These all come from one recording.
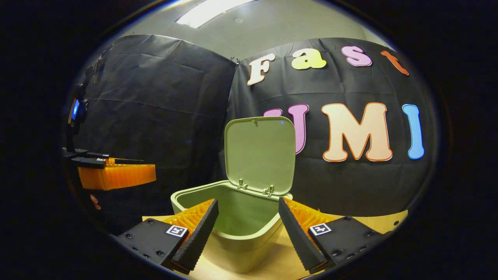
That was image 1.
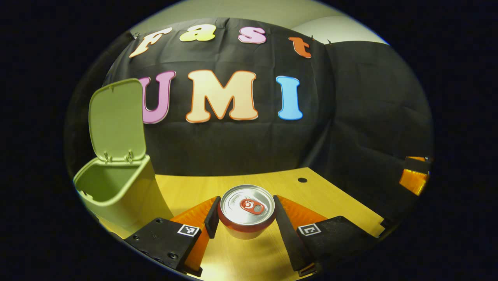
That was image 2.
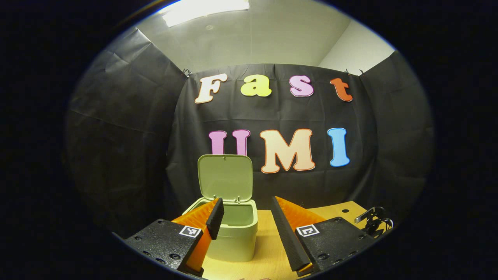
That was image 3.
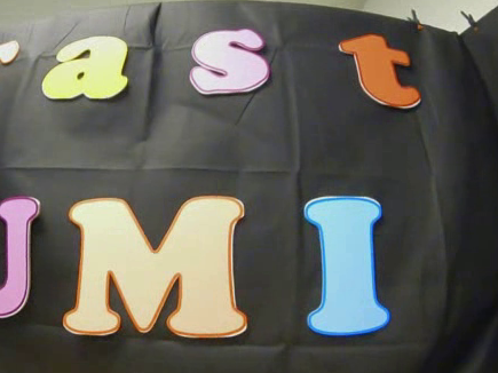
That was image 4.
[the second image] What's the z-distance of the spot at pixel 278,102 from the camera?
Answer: About 61.6 cm.
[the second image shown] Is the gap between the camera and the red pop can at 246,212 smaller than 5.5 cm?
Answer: No.
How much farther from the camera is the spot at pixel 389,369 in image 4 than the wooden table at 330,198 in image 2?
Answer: 18.7 cm.
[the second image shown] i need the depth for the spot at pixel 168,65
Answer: About 41.8 cm.
